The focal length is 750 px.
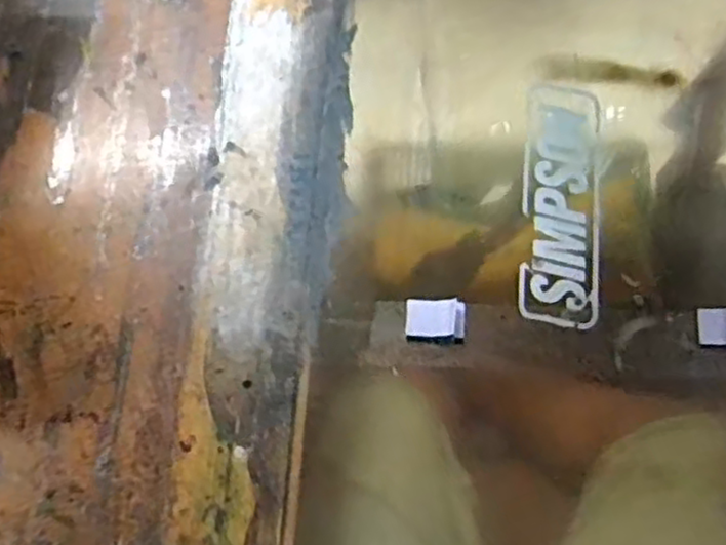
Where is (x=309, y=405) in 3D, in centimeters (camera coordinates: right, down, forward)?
(-3.9, 9.8, 54.6)

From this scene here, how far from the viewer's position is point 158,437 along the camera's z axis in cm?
53.1

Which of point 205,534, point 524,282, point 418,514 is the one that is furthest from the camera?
point 418,514

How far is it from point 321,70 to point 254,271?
6.92 inches

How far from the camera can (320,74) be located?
616 mm

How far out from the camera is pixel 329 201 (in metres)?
0.587

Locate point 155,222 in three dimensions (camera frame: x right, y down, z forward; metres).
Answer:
(-0.159, -0.038, 0.582)

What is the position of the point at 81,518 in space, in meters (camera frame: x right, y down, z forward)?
(-0.193, 0.170, 0.514)

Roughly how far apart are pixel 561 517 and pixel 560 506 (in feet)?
0.042

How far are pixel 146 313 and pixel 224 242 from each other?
0.078 m

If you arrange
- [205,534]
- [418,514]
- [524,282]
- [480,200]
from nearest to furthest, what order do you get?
[205,534] → [524,282] → [418,514] → [480,200]

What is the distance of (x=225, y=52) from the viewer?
2.053ft

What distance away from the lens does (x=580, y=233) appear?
0.564 metres

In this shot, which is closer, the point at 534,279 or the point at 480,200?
the point at 534,279

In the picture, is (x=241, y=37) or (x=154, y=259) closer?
(x=154, y=259)

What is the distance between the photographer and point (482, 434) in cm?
84.4

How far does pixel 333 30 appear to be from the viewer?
0.627 m

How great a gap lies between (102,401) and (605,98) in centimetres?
44.7

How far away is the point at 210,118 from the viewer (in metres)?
0.608

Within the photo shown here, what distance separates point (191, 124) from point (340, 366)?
228mm

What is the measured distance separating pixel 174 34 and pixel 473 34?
0.633m

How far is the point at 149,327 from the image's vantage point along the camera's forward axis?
0.556m
